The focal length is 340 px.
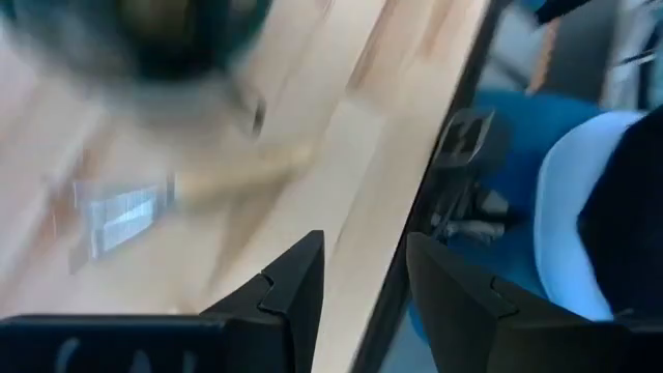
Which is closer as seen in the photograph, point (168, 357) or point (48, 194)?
point (168, 357)

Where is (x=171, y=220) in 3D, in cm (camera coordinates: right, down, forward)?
(-10.6, 2.0, 21.9)

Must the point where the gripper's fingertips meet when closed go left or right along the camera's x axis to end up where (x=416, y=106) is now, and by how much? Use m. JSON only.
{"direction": "right", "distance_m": 0.065}

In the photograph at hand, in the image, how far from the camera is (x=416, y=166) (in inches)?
11.62

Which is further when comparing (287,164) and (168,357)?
(287,164)

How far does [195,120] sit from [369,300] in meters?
0.187

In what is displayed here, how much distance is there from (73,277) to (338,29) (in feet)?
0.840

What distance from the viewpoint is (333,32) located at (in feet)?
0.903

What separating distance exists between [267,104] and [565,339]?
0.778 ft

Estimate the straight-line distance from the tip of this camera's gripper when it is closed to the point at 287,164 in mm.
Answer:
154

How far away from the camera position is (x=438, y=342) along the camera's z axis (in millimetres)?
80

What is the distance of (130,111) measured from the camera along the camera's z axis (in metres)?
0.215

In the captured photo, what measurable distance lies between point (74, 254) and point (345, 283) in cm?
17.9

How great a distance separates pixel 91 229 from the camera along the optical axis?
0.661 ft

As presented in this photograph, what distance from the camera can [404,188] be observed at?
0.288 m

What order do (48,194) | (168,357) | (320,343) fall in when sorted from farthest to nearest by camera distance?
(320,343)
(48,194)
(168,357)

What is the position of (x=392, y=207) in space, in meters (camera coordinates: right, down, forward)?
(0.049, 0.015, 0.282)

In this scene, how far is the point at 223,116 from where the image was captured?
0.237 m

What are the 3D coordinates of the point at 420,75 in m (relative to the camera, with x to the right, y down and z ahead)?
(0.079, -0.104, 0.305)

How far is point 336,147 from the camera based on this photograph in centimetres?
26.7

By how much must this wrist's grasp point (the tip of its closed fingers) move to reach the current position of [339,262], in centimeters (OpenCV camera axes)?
(-0.6, 3.8, 15.1)

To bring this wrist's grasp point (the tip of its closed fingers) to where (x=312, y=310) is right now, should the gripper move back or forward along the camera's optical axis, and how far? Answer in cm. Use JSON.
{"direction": "back", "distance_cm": 2.7}

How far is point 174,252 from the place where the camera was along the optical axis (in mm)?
218

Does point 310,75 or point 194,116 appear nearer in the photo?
point 194,116

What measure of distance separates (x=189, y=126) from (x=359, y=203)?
0.138 meters

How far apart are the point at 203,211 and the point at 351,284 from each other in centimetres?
12.3

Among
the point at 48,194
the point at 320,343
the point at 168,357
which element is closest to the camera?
the point at 168,357
